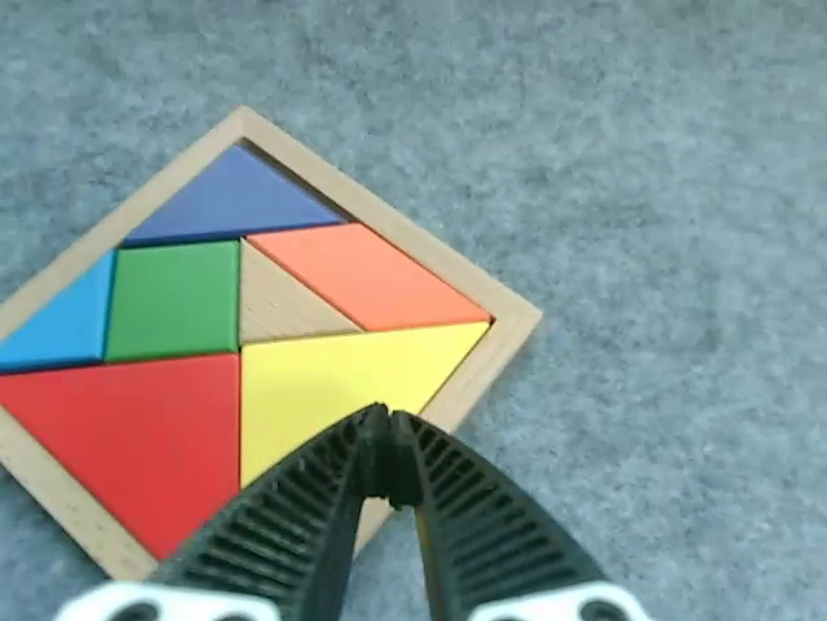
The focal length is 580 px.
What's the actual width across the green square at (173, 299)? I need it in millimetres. 35
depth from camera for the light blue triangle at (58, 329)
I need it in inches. 6.3
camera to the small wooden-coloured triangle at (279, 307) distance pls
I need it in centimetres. 16.3
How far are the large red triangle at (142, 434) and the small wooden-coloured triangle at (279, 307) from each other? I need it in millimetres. 47
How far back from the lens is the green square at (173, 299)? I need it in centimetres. 16.2
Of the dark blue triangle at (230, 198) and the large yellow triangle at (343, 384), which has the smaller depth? large yellow triangle
